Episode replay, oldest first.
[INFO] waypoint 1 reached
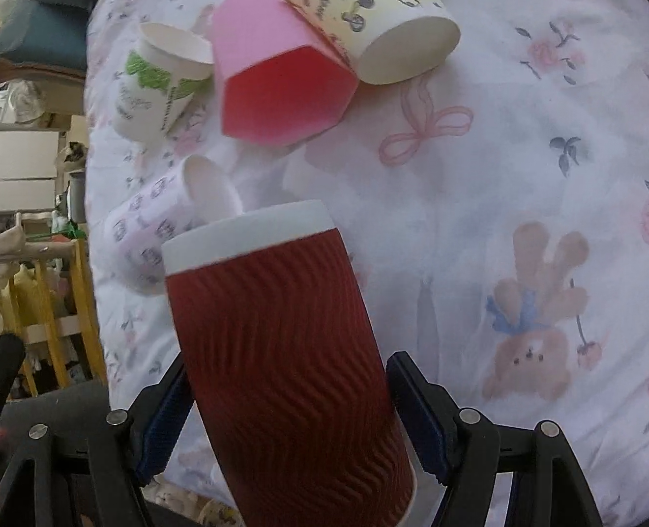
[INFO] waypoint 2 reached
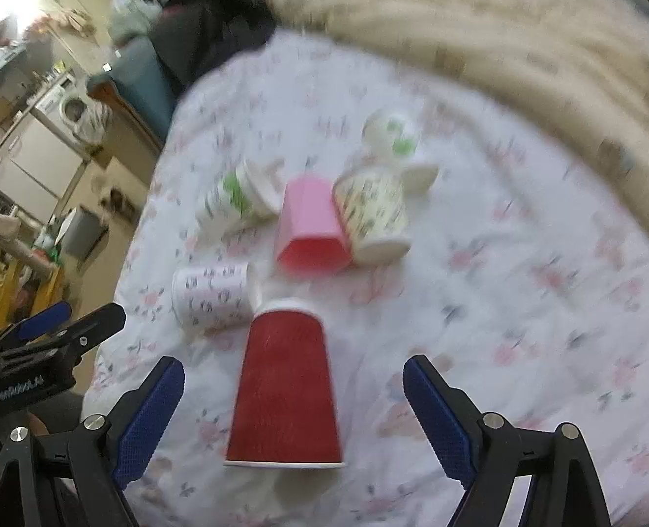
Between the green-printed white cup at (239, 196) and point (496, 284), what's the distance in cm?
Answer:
~26.8 centimeters
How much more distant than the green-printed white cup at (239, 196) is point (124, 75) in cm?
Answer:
~9.7 centimeters
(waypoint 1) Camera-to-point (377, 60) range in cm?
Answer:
~10.3 centimeters
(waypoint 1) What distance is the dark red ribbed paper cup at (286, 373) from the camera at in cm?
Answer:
~7.4 centimeters
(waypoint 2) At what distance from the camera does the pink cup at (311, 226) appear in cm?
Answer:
~25.5 centimeters
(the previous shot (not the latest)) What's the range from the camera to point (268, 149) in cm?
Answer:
~16.9 centimeters
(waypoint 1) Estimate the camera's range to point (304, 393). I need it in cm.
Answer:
~7.5 centimeters
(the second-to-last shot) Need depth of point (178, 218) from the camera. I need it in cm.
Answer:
~13.5 centimeters
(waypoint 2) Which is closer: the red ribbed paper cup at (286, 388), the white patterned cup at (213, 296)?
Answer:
The red ribbed paper cup
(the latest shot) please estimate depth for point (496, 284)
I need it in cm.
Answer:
~24.7 centimeters
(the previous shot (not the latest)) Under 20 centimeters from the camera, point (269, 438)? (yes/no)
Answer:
Yes
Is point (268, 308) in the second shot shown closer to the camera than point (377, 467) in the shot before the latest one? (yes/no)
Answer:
No
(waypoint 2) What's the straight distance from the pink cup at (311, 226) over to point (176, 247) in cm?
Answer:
~21.6 centimeters
